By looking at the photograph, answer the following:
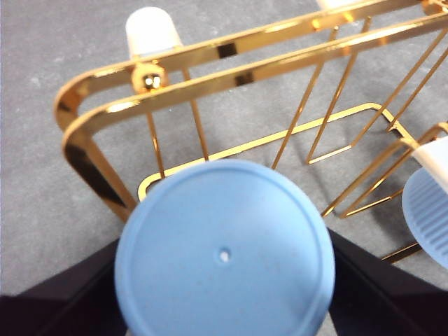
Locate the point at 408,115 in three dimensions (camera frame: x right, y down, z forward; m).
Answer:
(0.166, -0.050, 0.296)

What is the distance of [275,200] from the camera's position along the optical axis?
0.288ft

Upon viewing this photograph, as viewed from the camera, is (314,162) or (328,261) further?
(314,162)

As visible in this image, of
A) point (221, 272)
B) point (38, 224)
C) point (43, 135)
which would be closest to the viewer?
point (221, 272)

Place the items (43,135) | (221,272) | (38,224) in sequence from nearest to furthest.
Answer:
(221,272) < (38,224) < (43,135)

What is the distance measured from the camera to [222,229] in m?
0.084

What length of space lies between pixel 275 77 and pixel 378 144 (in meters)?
0.113

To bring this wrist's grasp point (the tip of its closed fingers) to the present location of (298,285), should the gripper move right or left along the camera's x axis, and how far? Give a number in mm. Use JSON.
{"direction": "right", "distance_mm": 17}

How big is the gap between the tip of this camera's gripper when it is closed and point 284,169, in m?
0.143

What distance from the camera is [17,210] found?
0.244 meters

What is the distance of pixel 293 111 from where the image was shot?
0.293 metres

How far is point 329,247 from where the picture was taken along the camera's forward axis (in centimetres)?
8.4

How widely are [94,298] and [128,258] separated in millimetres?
18

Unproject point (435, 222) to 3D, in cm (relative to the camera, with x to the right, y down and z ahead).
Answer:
(11.8, 3.1, 18.3)

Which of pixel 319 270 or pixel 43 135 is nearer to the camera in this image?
pixel 319 270

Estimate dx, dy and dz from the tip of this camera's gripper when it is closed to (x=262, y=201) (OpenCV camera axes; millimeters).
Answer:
(9, -18, -45)

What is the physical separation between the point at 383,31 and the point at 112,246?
0.342ft

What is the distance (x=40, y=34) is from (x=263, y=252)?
365 millimetres

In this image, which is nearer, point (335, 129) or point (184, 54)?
point (184, 54)

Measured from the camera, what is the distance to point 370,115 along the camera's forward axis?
294mm

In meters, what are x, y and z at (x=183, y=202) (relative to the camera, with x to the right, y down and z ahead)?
(-0.012, 0.009, 0.087)

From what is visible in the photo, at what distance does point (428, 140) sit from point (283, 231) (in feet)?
0.304

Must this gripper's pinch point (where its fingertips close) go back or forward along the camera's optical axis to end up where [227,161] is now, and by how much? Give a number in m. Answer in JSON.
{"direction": "back", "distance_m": 0.042}

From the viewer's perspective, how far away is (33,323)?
0.064m

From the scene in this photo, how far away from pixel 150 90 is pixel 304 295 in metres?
0.063

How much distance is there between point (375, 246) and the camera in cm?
23.6

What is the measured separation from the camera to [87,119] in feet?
0.252
